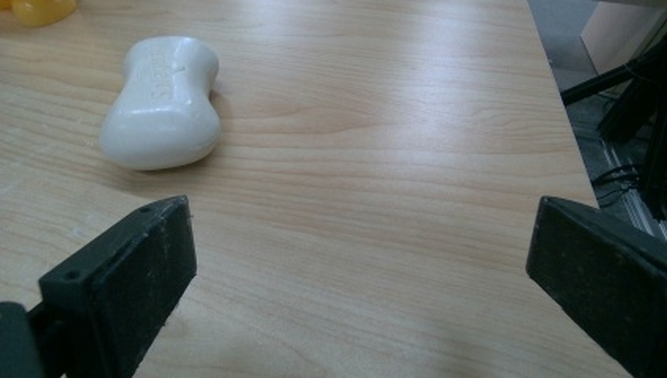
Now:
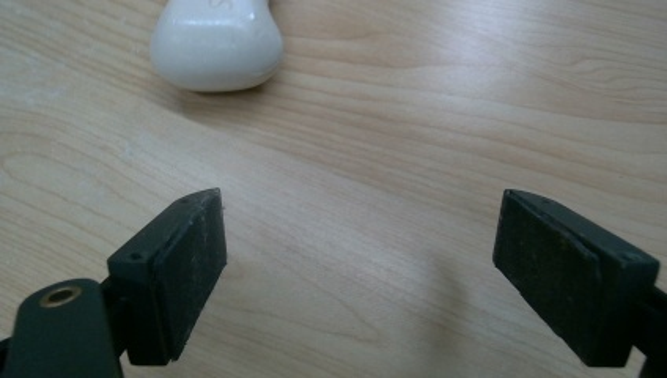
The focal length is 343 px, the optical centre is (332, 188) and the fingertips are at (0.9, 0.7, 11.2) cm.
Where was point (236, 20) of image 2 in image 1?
[175, 106]
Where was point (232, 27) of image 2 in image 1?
[171, 112]
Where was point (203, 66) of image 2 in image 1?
[147, 146]
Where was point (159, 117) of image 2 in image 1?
[108, 197]
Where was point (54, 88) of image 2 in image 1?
[7, 184]
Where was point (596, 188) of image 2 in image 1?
[511, 209]
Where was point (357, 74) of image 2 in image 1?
[291, 142]
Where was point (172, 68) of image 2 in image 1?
[118, 151]
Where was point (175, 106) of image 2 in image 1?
[124, 186]
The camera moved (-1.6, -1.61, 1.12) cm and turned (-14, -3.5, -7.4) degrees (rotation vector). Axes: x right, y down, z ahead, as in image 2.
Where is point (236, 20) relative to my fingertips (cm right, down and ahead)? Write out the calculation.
In image 1: (175, 106)
Lens distortion: small
Without the rotation = (175, 106) rotated by (14, 3.5, 7.4) degrees = (204, -7)
Parallax in x = 204 - 236 = -32 px
Pixels from centre = 204 - 332 = -128 px
Depth = (focal length * move right - pixels from centre * move ahead) / parallax = (343 * (-1.6) - (-128) * 1.12) / (-32) = (-548.8 - (-143.36)) / (-32) = -405.44 / (-32) = 12.7 cm
Right of the camera = (x - centre x) * depth / focal length = (236 - 332) * 12.7 / 343 = -3.6 cm
Down from the camera = (y - centre y) * depth / focal length = (20 - 188) * 12.7 / 343 = -6.2 cm
Offset = (right, down, depth) - fingertips = (-3.6, -6.2, 12.7) - (0.9, 0.7, 11.2) = (-4.5, -6.9, 1.5) cm
Is that point where the fingertips would close? no
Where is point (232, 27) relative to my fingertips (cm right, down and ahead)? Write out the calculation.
In image 1: (171, 112)
Lens distortion: small
Without the rotation = (171, 112) rotated by (14, 3.5, 7.4) degrees = (199, 0)
Parallax in x = 199 - 232 = -33 px
Pixels from centre = 199 - 332 = -133 px
Depth = (focal length * move right - pixels from centre * move ahead) / parallax = (343 * (-1.6) - (-133) * 1.12) / (-33) = (-548.8 - (-148.96)) / (-33) = -399.84 / (-33) = 12.1 cm
Right of the camera = (x - centre x) * depth / focal length = (232 - 332) * 12.1 / 343 = -3.5 cm
Down from the camera = (y - centre y) * depth / focal length = (27 - 188) * 12.1 / 343 = -5.7 cm
Offset = (right, down, depth) - fingertips = (-3.5, -5.7, 12.1) - (0.9, 0.7, 11.2) = (-4.4, -6.4, 0.9) cm
Is that point where the fingertips would close? no
